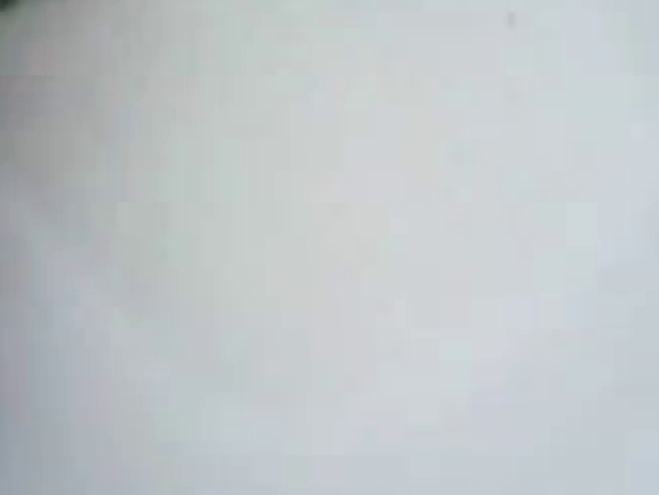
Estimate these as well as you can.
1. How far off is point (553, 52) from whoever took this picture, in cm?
17.7
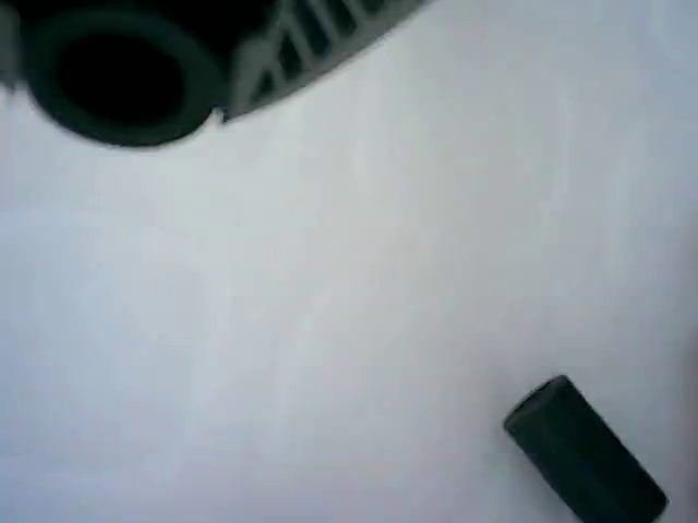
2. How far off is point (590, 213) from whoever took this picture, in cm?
23.8
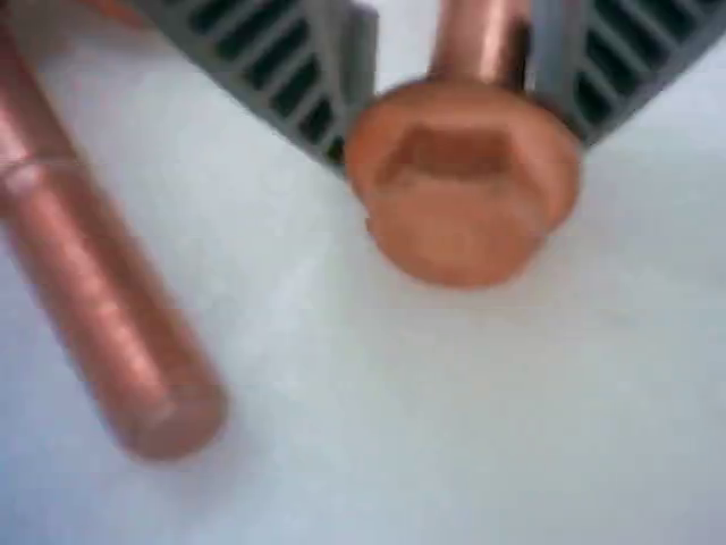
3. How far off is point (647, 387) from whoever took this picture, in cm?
12.5
